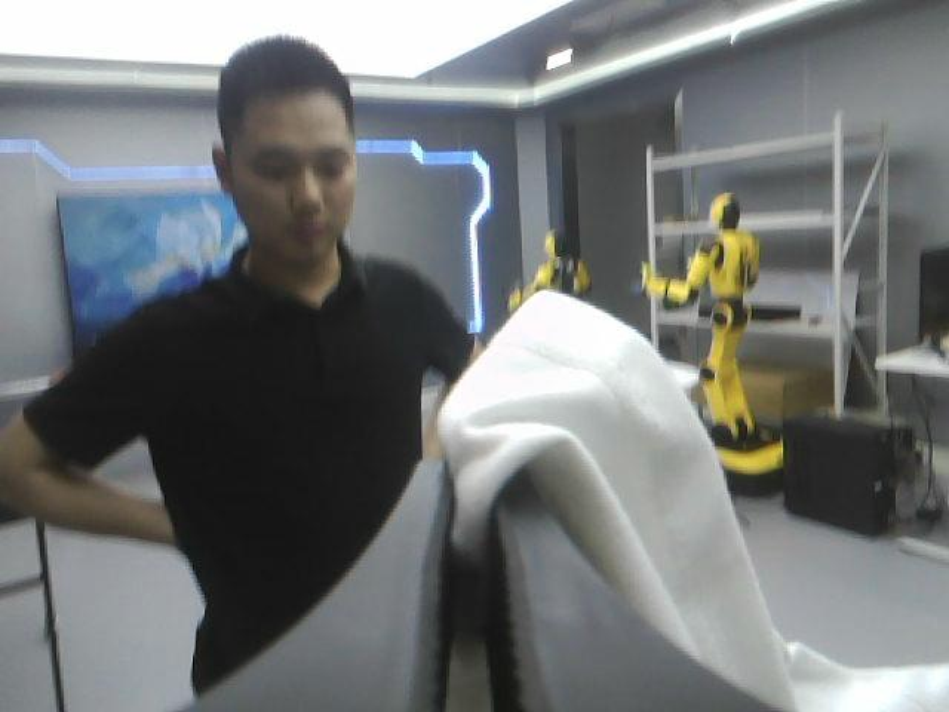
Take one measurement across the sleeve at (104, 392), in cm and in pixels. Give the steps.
Actual span ≈ 10.4 cm
Edge pixels: (77, 361), (141, 433)
Span in pixels = √((141 - 77)² + (433 - 361)²) = 96 px
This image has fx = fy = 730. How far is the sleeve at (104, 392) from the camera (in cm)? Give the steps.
Distance from the camera = focal length · actual span / span in pixels = 730 · 10.4 / 96 = 79.1 cm
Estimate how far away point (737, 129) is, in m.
4.164
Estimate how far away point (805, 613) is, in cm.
246.9
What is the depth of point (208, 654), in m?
0.950
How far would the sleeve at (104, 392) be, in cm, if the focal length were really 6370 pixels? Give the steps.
Distance from the camera = focal length · actual span / span in pixels = 6370 · 10.4 / 96 = 690.1 cm
